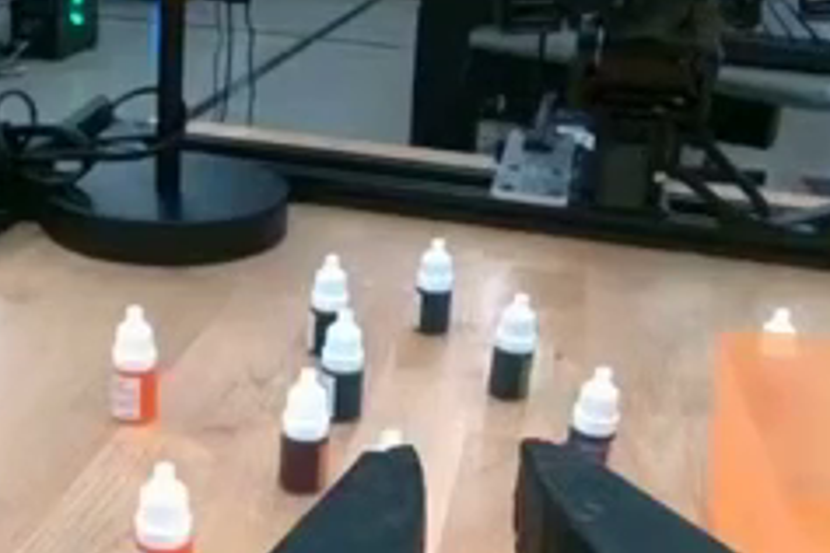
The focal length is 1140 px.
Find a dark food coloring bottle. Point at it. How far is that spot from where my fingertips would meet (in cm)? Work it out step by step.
Where the fingertips would meet: pixel (458, 473), depth ≈ 11.0 cm
Dark food coloring bottle: pixel (309, 400), depth ≈ 42.4 cm
Forward = object depth − fingertip depth = 42.4 − 11.0 = 31.4 cm
Right of the fingertips ≈ -2.6 cm
Down from the fingertips ≈ 2.8 cm
Straight-line distance = √(forward² + right² + down²) = √(31.4² + (-2.6)² + 2.8²) = 31.6 cm
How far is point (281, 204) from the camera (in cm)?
69.7
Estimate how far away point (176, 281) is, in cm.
63.0
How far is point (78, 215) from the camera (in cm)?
65.4
